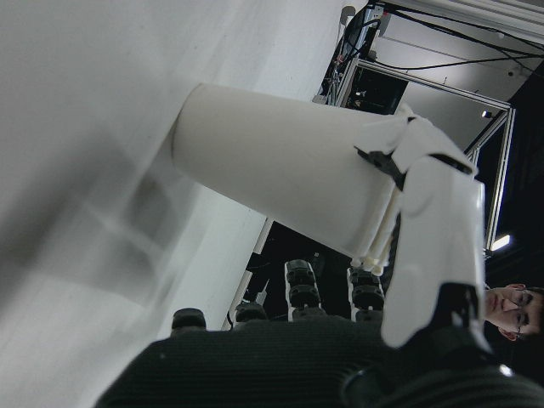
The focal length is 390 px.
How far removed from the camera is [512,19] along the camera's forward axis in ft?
2.35

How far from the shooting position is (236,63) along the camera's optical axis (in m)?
0.25

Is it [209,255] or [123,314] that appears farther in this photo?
[209,255]

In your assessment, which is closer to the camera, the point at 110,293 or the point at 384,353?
the point at 384,353

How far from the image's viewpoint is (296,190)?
17.7 centimetres

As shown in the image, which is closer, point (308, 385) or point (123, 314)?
point (308, 385)

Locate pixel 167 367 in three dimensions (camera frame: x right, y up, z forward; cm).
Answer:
(-2.2, -3.4, 8.3)

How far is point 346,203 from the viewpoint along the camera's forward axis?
0.17 metres

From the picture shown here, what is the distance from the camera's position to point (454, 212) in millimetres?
83

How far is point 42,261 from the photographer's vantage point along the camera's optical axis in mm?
133

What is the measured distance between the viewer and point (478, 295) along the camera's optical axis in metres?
0.07

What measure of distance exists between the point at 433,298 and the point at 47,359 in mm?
149

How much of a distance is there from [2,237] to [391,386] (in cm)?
11.0

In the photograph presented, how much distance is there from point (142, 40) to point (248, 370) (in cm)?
12.3

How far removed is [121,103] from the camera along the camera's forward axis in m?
0.15

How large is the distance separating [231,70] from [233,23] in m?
0.03

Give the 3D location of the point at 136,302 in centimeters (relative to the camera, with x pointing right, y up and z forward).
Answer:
(-7.7, -5.4, 22.2)

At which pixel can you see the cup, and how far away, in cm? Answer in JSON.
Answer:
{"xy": [280, 162], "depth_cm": 17.7}
